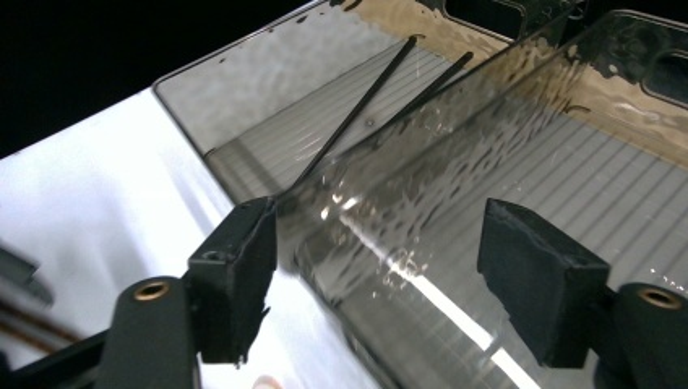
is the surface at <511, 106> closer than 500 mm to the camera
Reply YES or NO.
YES.
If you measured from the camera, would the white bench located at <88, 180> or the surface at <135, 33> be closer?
Going with the white bench located at <88, 180>.
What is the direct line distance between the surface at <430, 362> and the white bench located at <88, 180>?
It's about 320 mm.
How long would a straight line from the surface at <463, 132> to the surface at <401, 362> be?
Looks like 126 mm.
